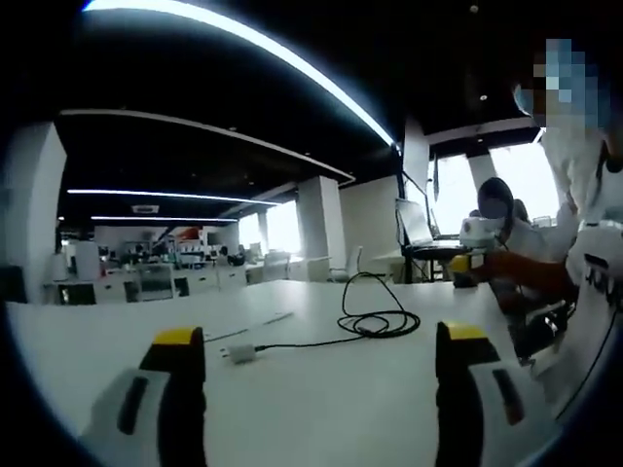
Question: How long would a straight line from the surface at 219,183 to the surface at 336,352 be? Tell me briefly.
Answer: The Euclidean distance from the surface at 219,183 to the surface at 336,352 measures 5.01 meters.

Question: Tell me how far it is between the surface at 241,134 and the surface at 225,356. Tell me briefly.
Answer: Measured in 3D, the distance from the surface at 241,134 to the surface at 225,356 is 2.97 meters.

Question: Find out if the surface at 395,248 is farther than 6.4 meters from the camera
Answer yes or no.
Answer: no

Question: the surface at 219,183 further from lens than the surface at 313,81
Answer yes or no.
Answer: yes

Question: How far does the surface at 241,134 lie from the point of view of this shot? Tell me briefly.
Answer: The distance between the lens and the surface at 241,134 is 2.61 meters.

